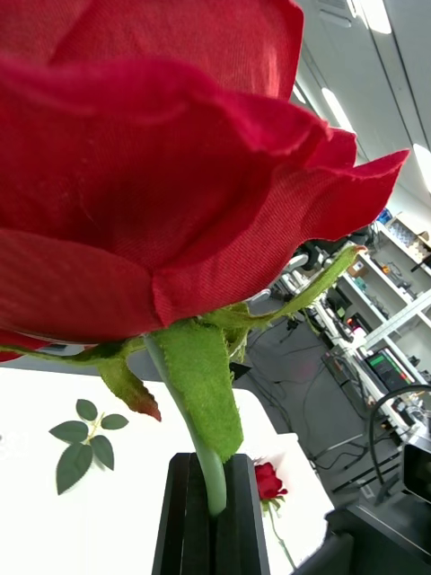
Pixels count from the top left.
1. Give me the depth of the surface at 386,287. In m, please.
Its depth is about 5.18 metres.
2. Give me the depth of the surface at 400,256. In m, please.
Its depth is about 5.11 metres.
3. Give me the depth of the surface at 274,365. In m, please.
Its depth is about 3.46 metres.
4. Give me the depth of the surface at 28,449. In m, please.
Its depth is about 0.47 metres.
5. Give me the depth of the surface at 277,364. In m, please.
Its depth is about 3.54 metres.
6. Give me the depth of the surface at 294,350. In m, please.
Its depth is about 4.26 metres.
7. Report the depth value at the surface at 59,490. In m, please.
0.46 metres or so.
